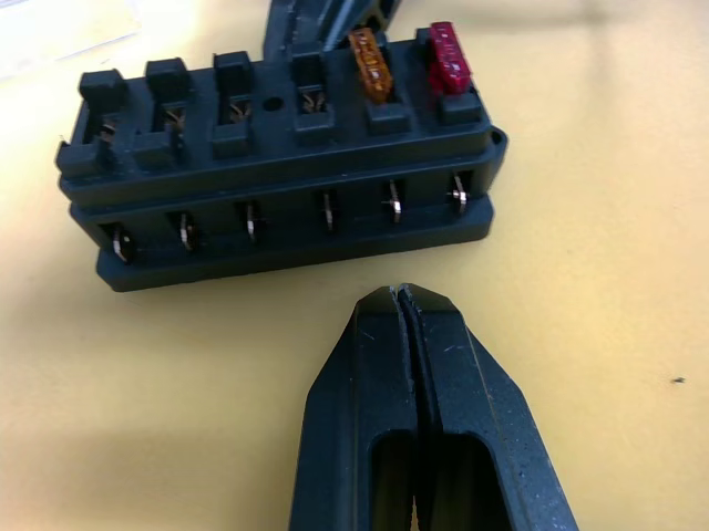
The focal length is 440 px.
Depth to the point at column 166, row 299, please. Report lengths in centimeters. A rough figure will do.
11 centimeters.

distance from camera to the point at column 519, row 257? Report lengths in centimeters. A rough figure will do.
11 centimeters.

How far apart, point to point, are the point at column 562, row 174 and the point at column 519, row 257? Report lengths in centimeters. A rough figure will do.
3 centimeters.

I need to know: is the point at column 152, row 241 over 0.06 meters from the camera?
Yes.

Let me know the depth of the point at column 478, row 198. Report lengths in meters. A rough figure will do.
0.10 meters.

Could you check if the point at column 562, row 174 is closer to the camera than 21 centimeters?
Yes.

